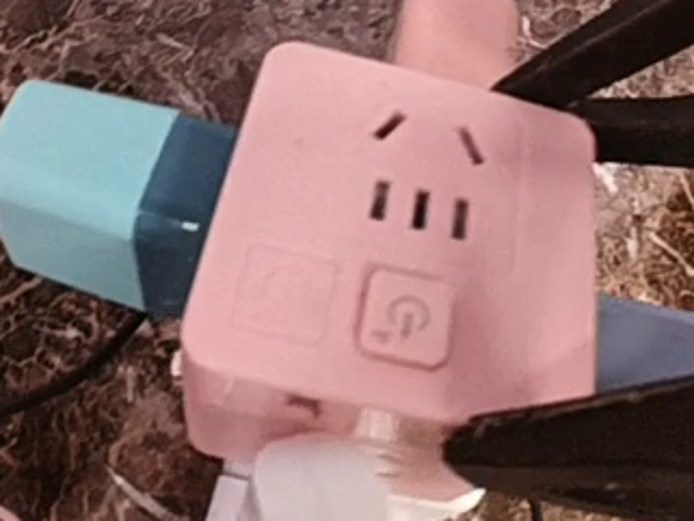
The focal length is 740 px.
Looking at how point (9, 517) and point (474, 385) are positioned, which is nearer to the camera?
point (474, 385)

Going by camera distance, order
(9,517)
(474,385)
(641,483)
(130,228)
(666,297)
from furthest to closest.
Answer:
(666,297) → (9,517) → (130,228) → (474,385) → (641,483)

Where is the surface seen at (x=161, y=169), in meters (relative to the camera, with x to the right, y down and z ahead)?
(-0.031, -0.015, 0.122)

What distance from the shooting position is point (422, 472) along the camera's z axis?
0.379 feet

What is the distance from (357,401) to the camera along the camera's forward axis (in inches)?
3.77

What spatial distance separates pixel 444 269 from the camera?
10.7 centimetres

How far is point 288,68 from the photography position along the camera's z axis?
11.8 centimetres

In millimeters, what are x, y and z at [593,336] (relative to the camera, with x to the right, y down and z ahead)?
(36, 11, 106)

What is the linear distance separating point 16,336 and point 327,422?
0.404 feet

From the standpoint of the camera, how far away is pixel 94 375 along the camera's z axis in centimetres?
19.5

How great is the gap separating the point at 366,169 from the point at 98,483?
0.127 m

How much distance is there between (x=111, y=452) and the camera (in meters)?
0.191

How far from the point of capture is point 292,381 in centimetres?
9.6

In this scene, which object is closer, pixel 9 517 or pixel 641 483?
pixel 641 483

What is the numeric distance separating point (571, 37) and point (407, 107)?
31 millimetres

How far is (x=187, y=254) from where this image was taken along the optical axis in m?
0.122

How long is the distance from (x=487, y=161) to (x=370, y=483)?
0.054m

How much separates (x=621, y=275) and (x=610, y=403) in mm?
221

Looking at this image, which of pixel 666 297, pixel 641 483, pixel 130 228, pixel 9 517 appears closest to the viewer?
pixel 641 483

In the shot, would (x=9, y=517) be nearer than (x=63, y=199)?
No

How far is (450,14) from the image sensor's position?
0.490 ft

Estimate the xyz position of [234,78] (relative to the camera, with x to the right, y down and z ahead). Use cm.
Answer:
(-3.7, -6.0, 24.0)

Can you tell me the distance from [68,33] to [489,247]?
17.1 cm
